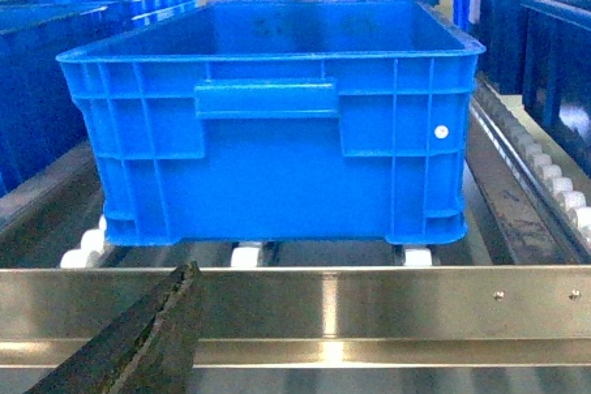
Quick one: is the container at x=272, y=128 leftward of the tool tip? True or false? true
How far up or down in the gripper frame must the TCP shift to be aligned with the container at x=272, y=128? down 3.4 inches
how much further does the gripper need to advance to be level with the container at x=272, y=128 about 11.3 inches
